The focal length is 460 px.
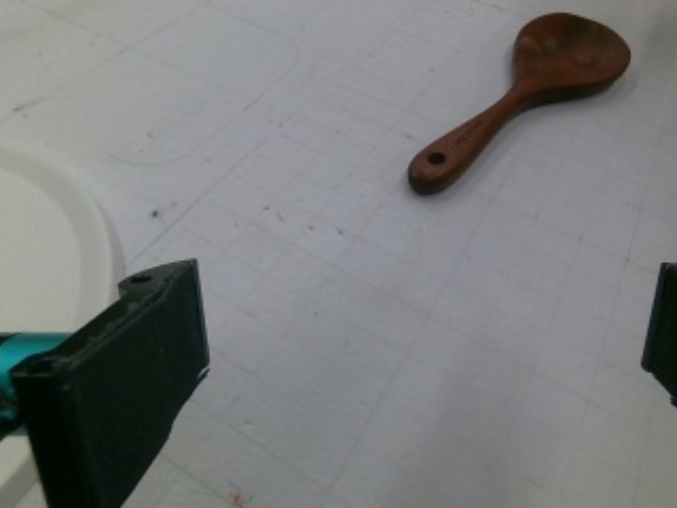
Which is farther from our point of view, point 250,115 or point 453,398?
point 250,115

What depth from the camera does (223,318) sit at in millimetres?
196

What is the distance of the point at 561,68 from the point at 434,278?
0.178m

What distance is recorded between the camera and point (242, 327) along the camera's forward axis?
194 millimetres

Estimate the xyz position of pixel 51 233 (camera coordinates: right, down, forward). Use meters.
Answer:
(-0.124, -0.009, 0.210)

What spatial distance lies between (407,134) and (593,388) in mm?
164

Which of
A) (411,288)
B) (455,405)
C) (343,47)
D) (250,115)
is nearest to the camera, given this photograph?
(455,405)

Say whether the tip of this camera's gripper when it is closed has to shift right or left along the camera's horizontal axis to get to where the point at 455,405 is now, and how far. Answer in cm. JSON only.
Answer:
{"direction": "right", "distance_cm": 2.6}

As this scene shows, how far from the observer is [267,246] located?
0.713 ft

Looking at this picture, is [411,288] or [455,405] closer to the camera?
[455,405]

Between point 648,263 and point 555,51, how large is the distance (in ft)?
0.527

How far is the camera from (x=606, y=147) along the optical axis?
0.260m

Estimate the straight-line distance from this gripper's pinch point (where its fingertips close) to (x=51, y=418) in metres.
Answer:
0.078

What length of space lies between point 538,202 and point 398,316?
104 millimetres

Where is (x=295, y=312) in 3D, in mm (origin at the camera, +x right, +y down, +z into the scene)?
(-18, 25, 198)

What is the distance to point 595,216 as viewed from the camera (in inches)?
9.03

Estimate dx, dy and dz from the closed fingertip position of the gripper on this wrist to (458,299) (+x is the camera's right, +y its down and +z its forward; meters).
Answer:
(0.034, 0.013, 0.089)

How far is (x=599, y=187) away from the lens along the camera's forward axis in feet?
0.792

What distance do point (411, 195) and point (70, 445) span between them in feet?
0.654

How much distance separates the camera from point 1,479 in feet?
0.491

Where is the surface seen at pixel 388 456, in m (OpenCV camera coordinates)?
(0.018, 0.073, 0.164)

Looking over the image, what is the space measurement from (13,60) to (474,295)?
0.308m

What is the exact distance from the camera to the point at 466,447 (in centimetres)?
16.5

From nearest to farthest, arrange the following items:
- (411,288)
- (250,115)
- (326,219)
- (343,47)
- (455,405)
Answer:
(455,405), (411,288), (326,219), (250,115), (343,47)

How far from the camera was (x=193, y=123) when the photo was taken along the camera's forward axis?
0.267m

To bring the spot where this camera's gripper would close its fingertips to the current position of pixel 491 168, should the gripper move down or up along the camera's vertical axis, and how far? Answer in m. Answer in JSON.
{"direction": "up", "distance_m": 0.055}

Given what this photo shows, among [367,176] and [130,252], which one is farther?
[367,176]
